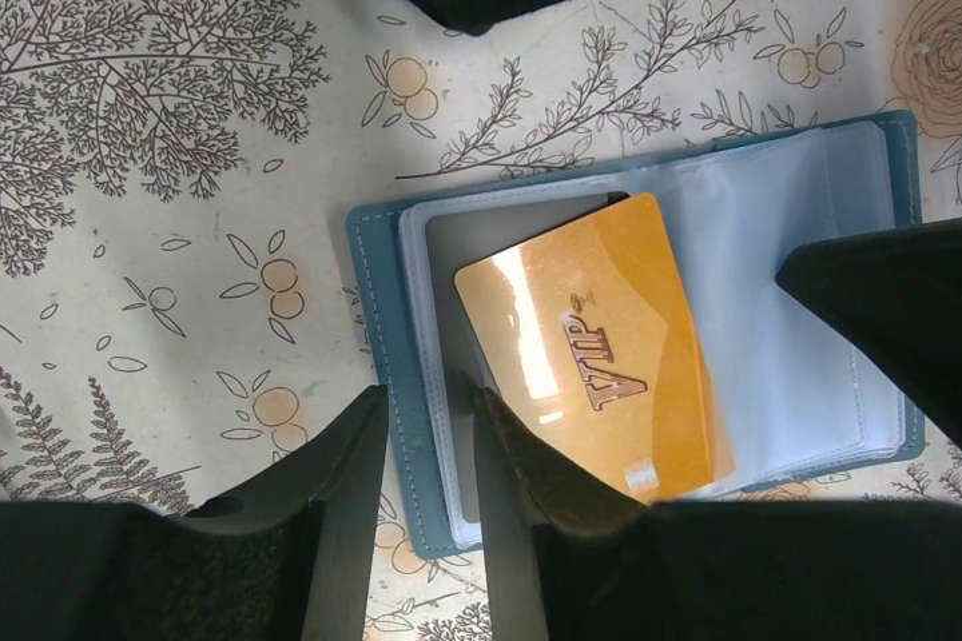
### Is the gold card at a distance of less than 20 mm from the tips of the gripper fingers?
No.

